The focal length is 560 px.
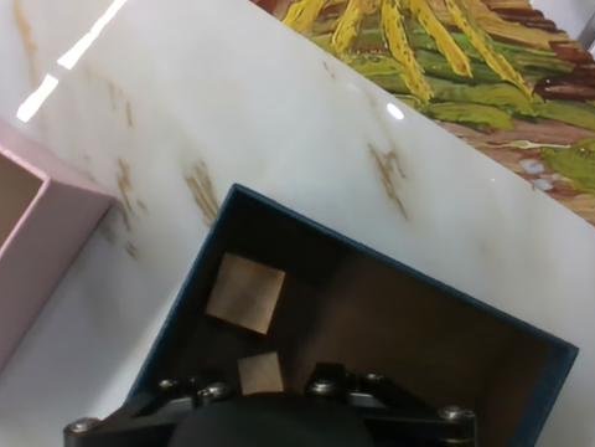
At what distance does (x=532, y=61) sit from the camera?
0.956ft

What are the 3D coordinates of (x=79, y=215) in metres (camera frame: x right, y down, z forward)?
(-0.103, -0.004, 0.263)

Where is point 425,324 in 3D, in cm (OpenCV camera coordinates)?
(6.4, 5.1, 28.4)

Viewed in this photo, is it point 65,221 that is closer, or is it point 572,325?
point 65,221

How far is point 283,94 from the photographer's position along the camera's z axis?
0.294 metres

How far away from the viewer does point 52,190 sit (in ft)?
0.739

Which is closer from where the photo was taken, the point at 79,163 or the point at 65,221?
the point at 65,221

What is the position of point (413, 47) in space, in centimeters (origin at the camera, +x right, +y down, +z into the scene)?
(6.0, -9.1, 29.3)

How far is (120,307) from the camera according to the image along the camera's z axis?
11.48 inches

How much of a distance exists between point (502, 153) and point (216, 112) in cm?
14.9

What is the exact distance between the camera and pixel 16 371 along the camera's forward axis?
0.292 meters

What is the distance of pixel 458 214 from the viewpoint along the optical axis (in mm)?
289

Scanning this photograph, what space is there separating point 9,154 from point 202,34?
0.122 metres

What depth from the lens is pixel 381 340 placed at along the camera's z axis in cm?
28.4

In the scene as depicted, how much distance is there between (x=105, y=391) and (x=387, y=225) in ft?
0.556

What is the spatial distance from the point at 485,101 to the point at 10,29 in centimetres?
25.6

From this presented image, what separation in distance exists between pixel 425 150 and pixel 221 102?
11.0cm

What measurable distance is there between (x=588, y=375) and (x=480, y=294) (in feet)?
0.212

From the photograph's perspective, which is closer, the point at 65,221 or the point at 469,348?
the point at 65,221

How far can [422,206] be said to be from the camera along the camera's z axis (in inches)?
11.39

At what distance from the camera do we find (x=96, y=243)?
293mm
